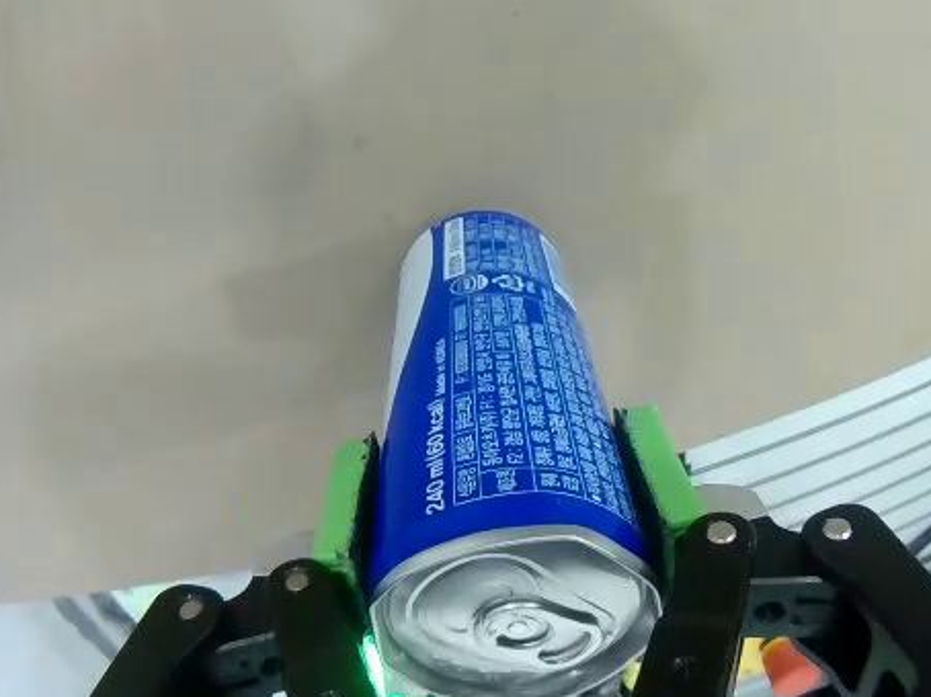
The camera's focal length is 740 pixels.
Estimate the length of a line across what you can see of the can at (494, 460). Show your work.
Real span ≈ 4.4 cm
Opposite edges: (380, 490), (610, 430)
Span in the image = √((610 - 380)² + (490 - 430)²) = 238 px
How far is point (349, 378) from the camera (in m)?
0.248
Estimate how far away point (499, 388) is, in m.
0.141
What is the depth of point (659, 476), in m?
0.121
